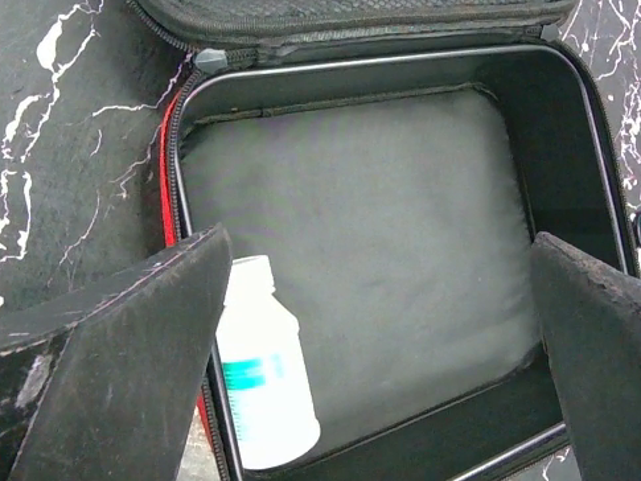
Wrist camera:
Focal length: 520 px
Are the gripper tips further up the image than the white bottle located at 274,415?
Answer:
Yes.
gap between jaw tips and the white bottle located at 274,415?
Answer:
The gap between the jaw tips and the white bottle located at 274,415 is about 15 cm.
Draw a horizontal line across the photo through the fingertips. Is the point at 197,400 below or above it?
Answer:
In the photo, the point at 197,400 is below the fingertips.
